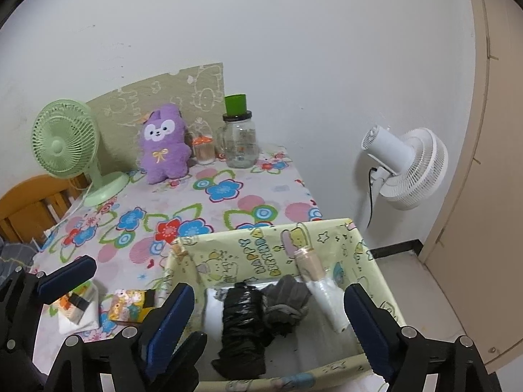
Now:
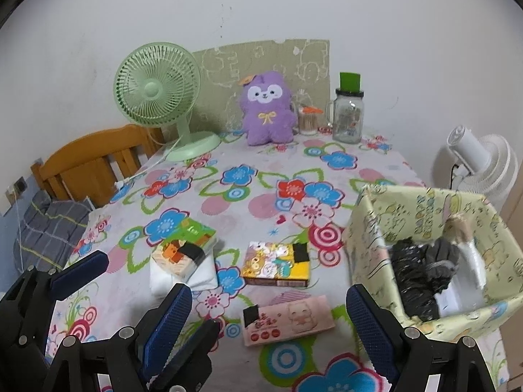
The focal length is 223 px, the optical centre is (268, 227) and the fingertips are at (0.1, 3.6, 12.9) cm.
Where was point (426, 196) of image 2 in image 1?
[250, 238]
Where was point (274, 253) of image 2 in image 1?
[131, 300]
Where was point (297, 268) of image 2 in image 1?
[143, 313]
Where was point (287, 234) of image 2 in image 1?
[153, 278]
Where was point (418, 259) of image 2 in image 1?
[251, 303]
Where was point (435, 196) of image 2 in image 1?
[265, 235]
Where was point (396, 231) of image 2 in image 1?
[232, 273]
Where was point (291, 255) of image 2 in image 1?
[142, 301]
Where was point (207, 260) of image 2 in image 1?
[90, 305]
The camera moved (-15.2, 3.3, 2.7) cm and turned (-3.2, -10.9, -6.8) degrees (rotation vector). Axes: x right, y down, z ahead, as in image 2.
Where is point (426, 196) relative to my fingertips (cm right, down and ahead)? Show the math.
In image 1: (250, 238)
Lens distortion: too large to triangulate
Estimated depth ~ 20.2 cm
Right of the camera ~ 17.6 cm
Down from the camera ~ -3.4 cm
From the fingertips = (right, down, depth) - fingertips = (17.6, -3.4, 20.2) - (0.1, 3.6, 12.9) = (17.5, -7.0, 7.3) cm
Would closing now pinch that exact spot? no
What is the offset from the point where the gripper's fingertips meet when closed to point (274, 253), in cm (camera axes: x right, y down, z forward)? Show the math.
In image 1: (131, 300)
Lens distortion: too large to triangulate
Estimated depth ~ 26.0 cm
Right of the camera = (x - centre x) * depth / focal length = (274 - 268) * 26.0 / 223 = 0.7 cm
Down from the camera = (y - centre y) * depth / focal length = (253 - 227) * 26.0 / 223 = 3.0 cm
From the fingertips = (right, down, depth) - fingertips = (0.7, 3.0, 26.0) - (0.1, 3.6, 12.9) = (0.6, -0.6, 13.1) cm
Would closing now pinch that exact spot? no
